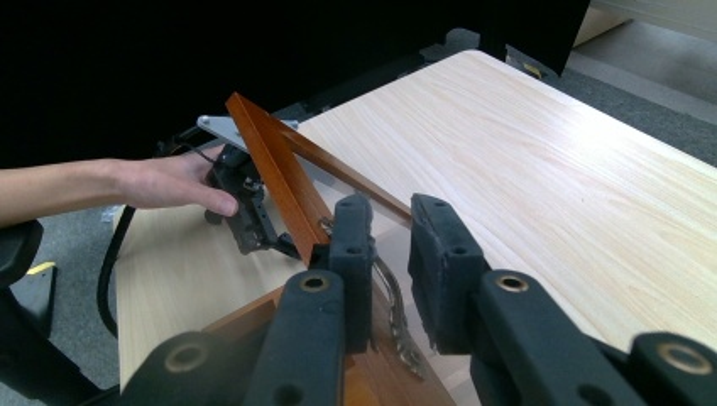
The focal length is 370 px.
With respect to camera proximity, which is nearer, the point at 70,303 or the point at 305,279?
the point at 305,279

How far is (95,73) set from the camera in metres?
0.856

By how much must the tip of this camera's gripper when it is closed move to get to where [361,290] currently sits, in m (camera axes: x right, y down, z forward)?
(-0.008, 0.012, -0.034)

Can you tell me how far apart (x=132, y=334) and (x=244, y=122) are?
285 millimetres

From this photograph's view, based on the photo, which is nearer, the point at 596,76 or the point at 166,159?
the point at 166,159

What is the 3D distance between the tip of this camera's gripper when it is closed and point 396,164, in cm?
35.1

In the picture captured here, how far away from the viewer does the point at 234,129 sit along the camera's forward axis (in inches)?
12.11

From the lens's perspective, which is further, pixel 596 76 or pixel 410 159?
pixel 596 76

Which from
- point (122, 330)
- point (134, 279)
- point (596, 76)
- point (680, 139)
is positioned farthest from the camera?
point (596, 76)

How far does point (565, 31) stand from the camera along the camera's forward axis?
1329 mm

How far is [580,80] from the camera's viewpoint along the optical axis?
1.545m

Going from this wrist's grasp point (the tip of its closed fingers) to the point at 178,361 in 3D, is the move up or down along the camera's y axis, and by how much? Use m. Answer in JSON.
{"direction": "down", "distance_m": 0.018}

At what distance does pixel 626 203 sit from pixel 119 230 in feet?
1.794

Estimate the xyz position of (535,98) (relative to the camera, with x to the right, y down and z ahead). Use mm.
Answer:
(239, -140, 494)

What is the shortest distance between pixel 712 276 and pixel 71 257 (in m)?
1.777

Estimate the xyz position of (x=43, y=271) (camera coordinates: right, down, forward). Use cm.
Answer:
(-116.3, 25.5, 134.7)

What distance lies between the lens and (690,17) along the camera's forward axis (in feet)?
3.916

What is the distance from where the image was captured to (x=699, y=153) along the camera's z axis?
1.197 metres

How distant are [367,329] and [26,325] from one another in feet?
1.670

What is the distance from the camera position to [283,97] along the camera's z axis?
3.772ft

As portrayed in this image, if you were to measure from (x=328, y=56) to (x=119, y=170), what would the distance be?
922mm

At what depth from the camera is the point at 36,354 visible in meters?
0.429

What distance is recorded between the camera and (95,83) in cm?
86.8

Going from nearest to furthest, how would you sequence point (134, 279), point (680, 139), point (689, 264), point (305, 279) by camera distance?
point (305, 279) → point (689, 264) → point (134, 279) → point (680, 139)

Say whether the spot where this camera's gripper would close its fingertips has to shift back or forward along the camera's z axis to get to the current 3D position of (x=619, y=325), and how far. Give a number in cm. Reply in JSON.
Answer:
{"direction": "forward", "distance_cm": 17.8}

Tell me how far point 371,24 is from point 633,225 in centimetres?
104.0

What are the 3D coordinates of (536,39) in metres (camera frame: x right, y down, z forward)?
(0.690, -0.628, 1.408)
